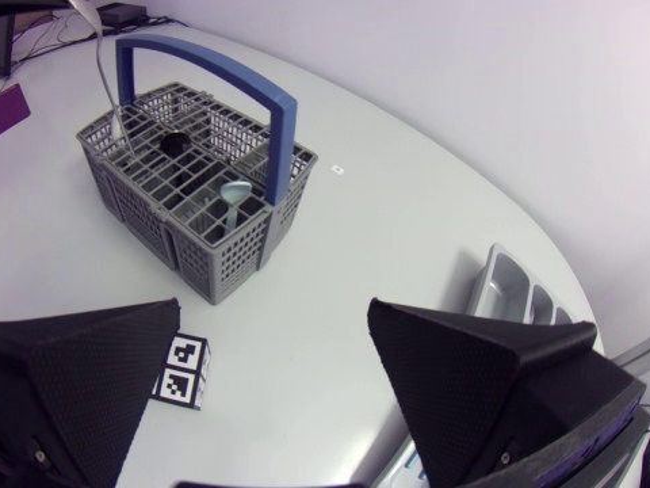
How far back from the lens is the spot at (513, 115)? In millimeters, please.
495
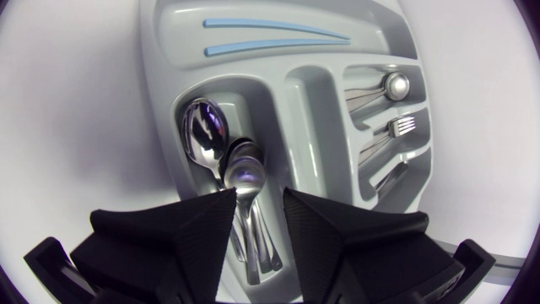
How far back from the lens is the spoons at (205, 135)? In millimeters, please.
105
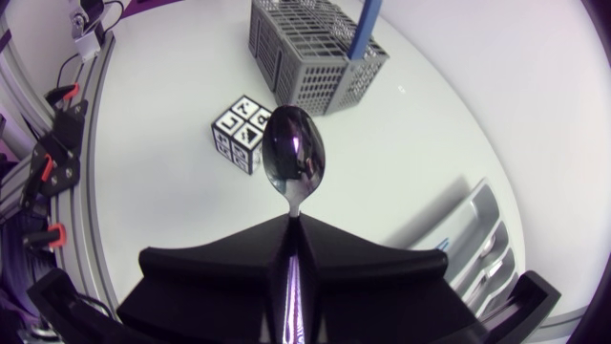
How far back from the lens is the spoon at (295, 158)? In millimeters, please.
87
